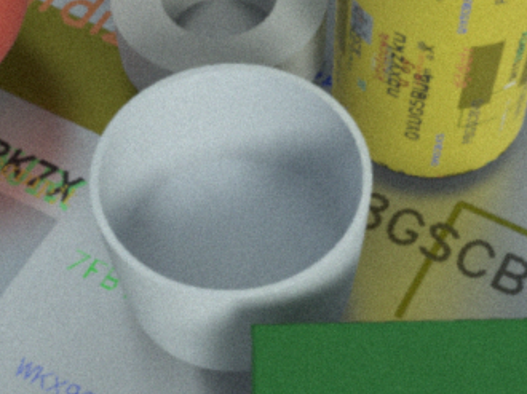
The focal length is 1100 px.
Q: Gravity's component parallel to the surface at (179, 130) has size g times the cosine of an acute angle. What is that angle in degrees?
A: 2
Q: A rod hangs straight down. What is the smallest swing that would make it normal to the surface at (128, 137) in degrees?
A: 89
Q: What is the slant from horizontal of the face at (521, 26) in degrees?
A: 90
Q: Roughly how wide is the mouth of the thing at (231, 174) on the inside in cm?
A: 5.9
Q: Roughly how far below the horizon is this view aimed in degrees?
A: 57
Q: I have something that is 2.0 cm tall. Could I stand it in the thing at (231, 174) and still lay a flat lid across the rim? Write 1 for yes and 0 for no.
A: 1
